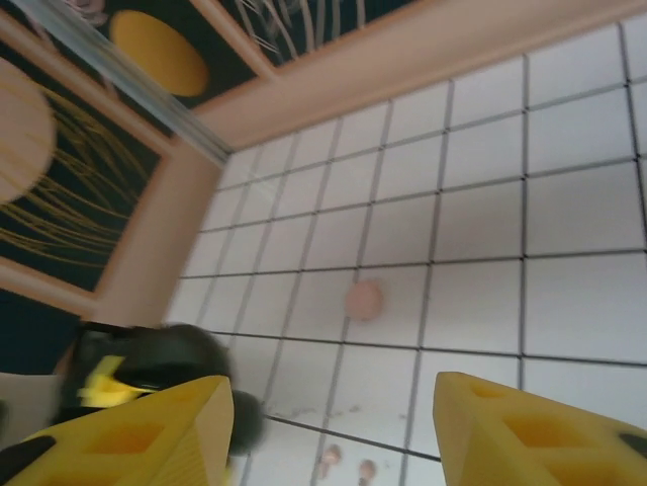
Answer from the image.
Q1. For pixel [64, 263] and pixel [297, 436], whose distance to the camera is larger?
A1. Probably pixel [64, 263].

Q2. Could you estimate how far pixel [551, 29] is from the camera? (in millimeters)
A2. It's roughly 515 mm from the lens.

Q3. Find the distance between pixel [582, 442] and the camera. (in millimeters)
A3. Roughly 62 mm from the viewpoint.

Q4. Quick sanity check: pixel [331, 32] more than 1000 mm out from the camera?
A4. no

